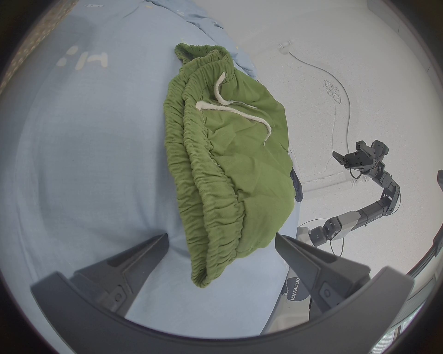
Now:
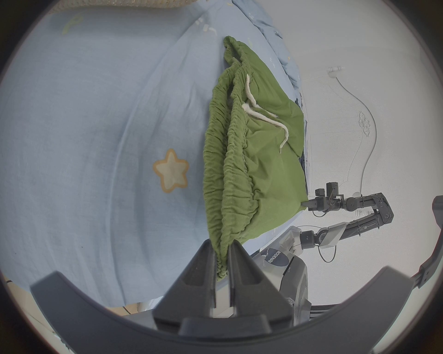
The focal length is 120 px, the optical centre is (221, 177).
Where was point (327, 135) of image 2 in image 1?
[300, 116]
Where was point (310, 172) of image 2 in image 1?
[294, 159]
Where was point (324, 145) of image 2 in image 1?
[299, 127]
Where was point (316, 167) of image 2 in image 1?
[299, 151]
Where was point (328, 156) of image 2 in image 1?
[308, 137]
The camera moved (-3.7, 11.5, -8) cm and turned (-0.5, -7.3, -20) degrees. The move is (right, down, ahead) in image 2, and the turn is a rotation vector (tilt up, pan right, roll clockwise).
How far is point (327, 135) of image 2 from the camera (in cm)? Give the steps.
Same point in image 1: (300, 116)
Lens distortion: too large to triangulate
Depth ≈ 75.9 cm
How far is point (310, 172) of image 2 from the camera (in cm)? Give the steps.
Same point in image 1: (294, 159)
Lens distortion: too large to triangulate
Depth ≈ 85.0 cm
